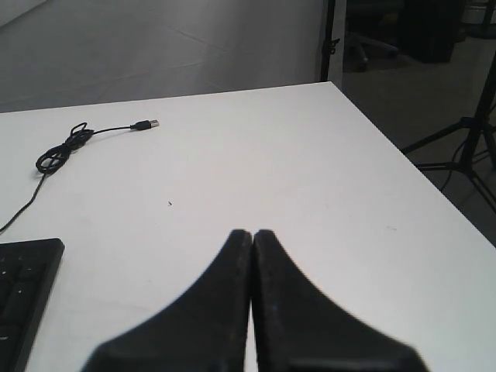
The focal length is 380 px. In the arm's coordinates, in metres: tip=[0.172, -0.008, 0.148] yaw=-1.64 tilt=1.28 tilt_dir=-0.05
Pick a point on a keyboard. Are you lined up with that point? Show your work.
Keyboard: pixel (28, 263)
Going straight down, the gripper lands: below the image
Offset right in the image ≈ -0.190 m
Offset up in the image ≈ 0.137 m
Image right, in the arm's axes = (cos(yaw), sin(yaw)) = (cos(-1.64), sin(-1.64)) = (-0.069, -0.998)
Image up, in the arm's axes = (-sin(yaw), cos(yaw)) = (0.998, -0.069)
Move = offset right · image right + offset up · image up = -0.190 · (-0.069, -0.998) + 0.137 · (0.998, -0.069) = (0.150, 0.180) m
New position = tip + move = (0.172, -0.008) + (0.150, 0.180) = (0.322, 0.172) m
Length of the move = √(0.150² + 0.180²) = 0.234 m
Lined up (within 0.02 m)? 0.234 ≥ 0.02, so no
